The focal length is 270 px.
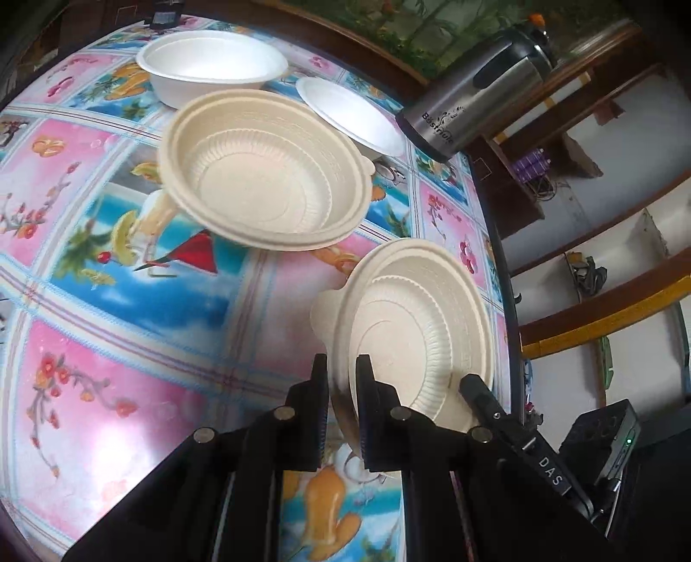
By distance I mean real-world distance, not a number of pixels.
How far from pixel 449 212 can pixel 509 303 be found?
0.552 ft

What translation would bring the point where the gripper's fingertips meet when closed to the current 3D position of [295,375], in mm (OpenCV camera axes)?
(-28, 14, 22)

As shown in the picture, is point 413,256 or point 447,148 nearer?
point 413,256

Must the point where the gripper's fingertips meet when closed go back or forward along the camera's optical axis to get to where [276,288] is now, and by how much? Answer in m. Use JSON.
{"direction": "forward", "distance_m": 0.035}

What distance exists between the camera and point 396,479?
158mm

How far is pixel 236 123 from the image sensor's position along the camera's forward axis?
160mm

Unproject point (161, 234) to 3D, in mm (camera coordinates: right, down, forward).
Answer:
(-111, -36, 134)

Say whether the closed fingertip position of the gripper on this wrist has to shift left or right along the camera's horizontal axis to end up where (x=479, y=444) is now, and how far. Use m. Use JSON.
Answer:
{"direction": "right", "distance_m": 0.041}

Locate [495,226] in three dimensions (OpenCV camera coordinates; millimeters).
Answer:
(284, -125, 428)

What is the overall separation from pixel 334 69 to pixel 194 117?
37.3 cm

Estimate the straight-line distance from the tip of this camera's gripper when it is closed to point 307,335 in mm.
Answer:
43

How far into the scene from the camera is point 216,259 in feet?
0.491

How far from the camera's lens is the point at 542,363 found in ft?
3.207

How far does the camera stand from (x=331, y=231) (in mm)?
146

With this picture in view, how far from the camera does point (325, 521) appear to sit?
12.1 cm

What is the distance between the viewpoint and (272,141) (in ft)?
0.625

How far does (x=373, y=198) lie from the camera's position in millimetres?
255

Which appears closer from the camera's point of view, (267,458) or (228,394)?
(267,458)

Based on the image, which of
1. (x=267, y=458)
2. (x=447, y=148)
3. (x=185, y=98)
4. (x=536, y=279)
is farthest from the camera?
(x=536, y=279)

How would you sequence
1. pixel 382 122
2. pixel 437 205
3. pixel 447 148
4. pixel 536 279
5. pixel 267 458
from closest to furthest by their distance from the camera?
pixel 267 458 < pixel 382 122 < pixel 437 205 < pixel 447 148 < pixel 536 279

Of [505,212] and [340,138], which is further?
[505,212]

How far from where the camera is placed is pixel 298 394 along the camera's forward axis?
9.2 cm

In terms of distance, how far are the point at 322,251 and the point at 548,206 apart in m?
1.676

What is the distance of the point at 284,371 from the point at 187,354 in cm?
5.8

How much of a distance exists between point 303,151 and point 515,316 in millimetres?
370

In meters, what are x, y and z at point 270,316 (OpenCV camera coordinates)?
(-0.044, 0.014, 0.157)

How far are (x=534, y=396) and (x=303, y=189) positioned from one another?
1.361 metres
